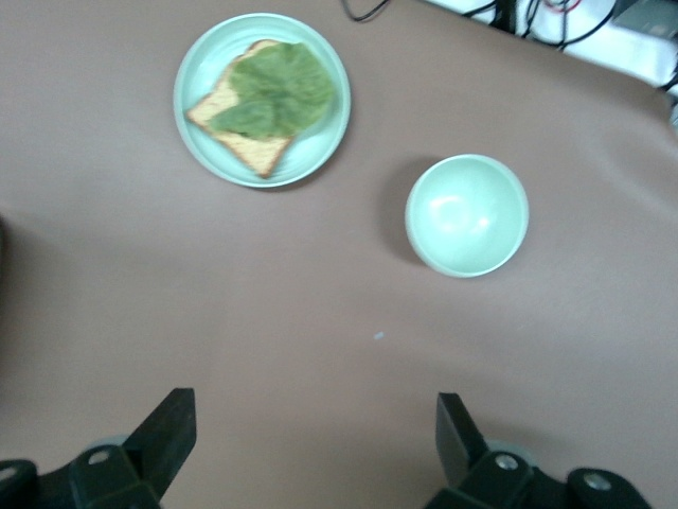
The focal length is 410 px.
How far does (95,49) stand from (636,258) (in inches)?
28.17

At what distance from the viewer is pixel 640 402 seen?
52.8cm

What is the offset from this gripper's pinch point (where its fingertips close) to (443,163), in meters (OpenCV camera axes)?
(0.124, -0.169, 0.298)

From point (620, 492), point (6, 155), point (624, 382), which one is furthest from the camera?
point (624, 382)

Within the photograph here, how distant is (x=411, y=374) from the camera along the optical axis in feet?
1.701

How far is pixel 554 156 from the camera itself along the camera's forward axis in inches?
20.04

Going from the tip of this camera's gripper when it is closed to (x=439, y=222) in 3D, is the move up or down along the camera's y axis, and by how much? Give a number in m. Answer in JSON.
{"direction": "up", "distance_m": 0.107}

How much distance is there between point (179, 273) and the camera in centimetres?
50.4

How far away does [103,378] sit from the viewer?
508mm

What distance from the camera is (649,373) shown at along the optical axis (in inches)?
20.75

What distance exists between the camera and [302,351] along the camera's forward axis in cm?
51.3

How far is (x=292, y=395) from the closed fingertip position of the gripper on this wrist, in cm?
37.2

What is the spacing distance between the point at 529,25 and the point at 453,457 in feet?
1.775

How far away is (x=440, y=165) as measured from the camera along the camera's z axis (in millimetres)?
463

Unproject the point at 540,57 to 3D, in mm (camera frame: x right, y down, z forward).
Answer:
(245, -248, 502)

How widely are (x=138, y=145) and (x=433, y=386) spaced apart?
0.471 meters

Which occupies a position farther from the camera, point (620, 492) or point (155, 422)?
point (155, 422)

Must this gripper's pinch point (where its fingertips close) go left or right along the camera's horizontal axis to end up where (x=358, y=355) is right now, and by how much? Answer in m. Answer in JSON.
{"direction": "right", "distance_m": 0.031}

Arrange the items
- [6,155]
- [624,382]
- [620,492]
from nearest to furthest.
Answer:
[620,492]
[6,155]
[624,382]

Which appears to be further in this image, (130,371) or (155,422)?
(130,371)

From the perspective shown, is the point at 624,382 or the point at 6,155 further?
the point at 624,382

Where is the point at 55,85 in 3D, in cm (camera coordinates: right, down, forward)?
(-34.4, -20.8, 48.8)

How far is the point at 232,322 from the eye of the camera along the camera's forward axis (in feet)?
1.670

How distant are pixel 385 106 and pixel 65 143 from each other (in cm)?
39.0

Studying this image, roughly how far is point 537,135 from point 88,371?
24.87 inches

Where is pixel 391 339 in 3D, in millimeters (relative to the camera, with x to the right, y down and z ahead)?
(62, 101, 516)

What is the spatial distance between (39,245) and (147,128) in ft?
0.640
